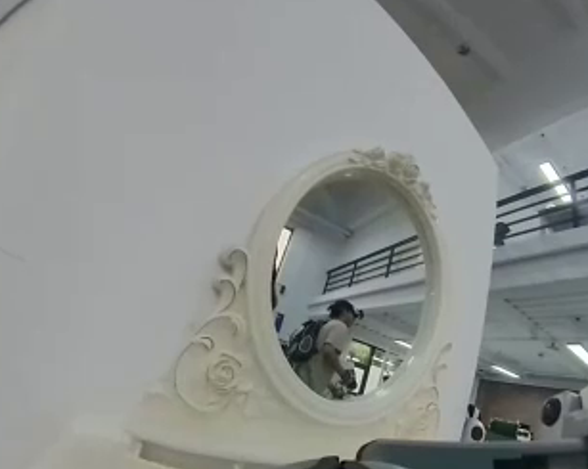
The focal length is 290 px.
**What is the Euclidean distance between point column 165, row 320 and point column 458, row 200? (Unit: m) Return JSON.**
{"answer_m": 0.962}

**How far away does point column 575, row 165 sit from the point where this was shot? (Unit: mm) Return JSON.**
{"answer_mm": 3343}

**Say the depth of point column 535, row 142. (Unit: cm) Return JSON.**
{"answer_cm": 377.8}

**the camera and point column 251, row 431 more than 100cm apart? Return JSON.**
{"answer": false}

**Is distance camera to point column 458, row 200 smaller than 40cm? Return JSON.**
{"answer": false}

